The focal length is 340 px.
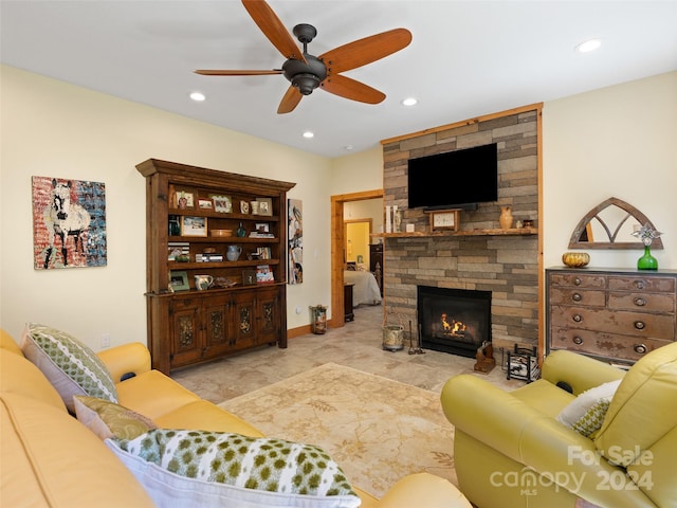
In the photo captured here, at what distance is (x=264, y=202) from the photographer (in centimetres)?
469

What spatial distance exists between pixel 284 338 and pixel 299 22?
3589mm

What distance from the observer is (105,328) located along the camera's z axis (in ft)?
11.0

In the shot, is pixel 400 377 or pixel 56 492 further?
pixel 400 377

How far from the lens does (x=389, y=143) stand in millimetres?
4801

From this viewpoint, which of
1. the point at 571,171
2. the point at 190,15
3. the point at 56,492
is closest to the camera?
the point at 56,492

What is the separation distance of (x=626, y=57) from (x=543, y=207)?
1406 mm

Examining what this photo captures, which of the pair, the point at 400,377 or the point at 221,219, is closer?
the point at 400,377

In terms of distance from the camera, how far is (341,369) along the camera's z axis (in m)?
3.72

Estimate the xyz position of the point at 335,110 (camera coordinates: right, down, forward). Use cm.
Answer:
(-3, -156, 369)

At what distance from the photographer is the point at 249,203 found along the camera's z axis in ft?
14.9

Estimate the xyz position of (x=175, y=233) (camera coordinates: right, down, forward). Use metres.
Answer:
(-1.82, -0.23, 3.77)

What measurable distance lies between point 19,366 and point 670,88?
479 cm

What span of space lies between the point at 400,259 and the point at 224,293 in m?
2.39

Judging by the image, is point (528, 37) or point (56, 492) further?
point (528, 37)

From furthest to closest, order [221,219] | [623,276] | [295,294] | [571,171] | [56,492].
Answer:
[295,294], [221,219], [571,171], [623,276], [56,492]

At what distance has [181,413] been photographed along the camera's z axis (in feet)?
5.74

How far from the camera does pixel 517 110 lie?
3.70 meters

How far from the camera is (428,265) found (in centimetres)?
452

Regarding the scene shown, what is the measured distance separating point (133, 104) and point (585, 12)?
396cm

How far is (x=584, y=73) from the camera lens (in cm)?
297

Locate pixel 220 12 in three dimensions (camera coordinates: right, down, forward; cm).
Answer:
(-75, -154, 216)

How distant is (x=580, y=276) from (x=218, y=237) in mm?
3691
